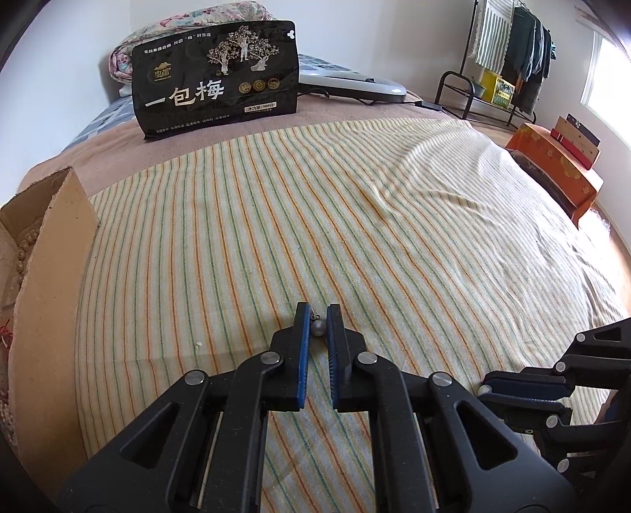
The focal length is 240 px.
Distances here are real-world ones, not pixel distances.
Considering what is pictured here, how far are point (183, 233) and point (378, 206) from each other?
5.72 inches

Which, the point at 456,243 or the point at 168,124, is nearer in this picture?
the point at 456,243

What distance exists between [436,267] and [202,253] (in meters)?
0.155

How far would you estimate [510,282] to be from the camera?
5.83 inches

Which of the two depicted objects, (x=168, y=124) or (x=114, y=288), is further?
(x=168, y=124)

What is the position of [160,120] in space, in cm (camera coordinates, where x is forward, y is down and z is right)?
(24.4, -17.3, -21.0)

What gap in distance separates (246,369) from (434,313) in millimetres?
110

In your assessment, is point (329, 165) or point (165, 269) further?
point (329, 165)

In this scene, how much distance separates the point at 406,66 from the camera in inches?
55.88

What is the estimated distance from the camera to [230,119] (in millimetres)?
285

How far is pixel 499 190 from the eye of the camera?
230mm

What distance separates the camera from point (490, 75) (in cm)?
122.2

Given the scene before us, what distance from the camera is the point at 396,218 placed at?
17.6 centimetres

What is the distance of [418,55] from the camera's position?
1352mm

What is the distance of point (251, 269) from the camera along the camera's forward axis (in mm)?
140

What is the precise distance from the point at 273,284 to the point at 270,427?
0.078 metres

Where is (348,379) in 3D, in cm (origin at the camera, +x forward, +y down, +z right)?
(7.2, 4.3, 1.0)

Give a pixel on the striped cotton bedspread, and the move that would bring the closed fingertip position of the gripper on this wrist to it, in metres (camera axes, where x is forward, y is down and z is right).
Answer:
(276, 221), offset (0.036, -0.054, -0.027)
